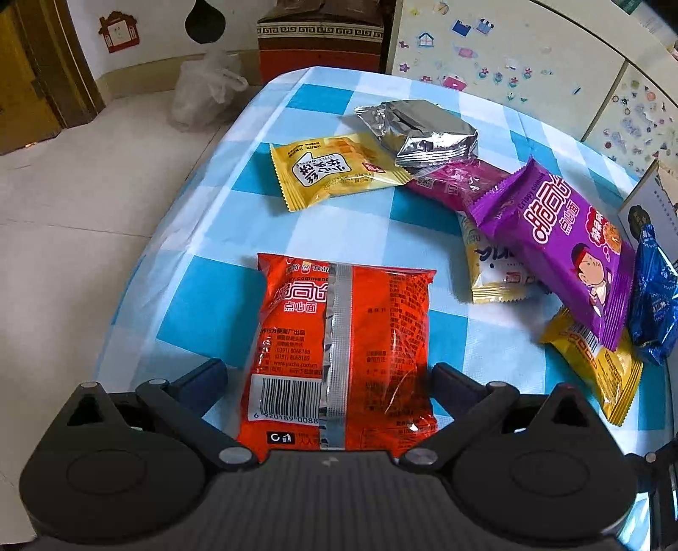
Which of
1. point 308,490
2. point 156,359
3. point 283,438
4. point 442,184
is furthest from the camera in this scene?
point 442,184

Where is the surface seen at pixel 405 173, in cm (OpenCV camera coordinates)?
(5.1, -7.9, 19.8)

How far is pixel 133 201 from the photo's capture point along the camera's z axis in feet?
1.85

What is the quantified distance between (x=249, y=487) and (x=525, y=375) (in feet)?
0.52

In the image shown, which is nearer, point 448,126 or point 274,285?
point 274,285

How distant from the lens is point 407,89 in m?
0.28

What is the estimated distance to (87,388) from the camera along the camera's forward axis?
0.08 meters

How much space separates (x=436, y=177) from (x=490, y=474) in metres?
0.18

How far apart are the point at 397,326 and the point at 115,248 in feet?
1.96

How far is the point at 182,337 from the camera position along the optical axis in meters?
0.16

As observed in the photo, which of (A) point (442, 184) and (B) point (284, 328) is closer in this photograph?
(B) point (284, 328)

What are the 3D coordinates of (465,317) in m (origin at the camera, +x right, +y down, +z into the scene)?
(0.076, 0.014, 0.165)

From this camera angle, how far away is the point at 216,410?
14.1 centimetres

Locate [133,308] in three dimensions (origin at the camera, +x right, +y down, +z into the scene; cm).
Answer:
(-12.2, 1.1, 16.9)

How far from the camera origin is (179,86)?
580mm

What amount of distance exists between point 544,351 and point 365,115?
0.21m

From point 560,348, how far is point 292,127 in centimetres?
25.5

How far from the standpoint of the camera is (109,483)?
43 millimetres

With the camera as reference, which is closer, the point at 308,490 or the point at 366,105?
the point at 308,490

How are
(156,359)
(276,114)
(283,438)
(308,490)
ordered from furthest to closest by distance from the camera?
(276,114) → (156,359) → (283,438) → (308,490)

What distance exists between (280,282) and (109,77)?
1197 millimetres

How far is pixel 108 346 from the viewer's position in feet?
0.54

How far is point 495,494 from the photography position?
0.147 ft
